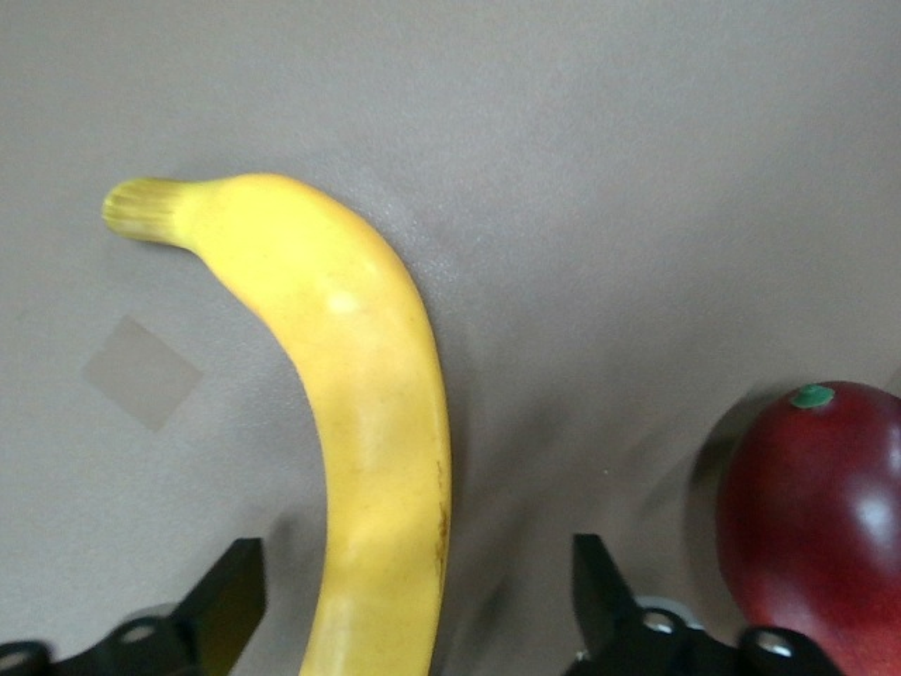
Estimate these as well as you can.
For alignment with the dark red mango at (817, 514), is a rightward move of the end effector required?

yes

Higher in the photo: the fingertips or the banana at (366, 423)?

the banana at (366, 423)

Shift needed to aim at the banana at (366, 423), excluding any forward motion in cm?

left by 1.0 centimeters and up by 4.7 centimeters

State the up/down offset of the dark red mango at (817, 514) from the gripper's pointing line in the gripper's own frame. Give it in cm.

up by 2.7 centimeters

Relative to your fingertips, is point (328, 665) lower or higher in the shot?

lower

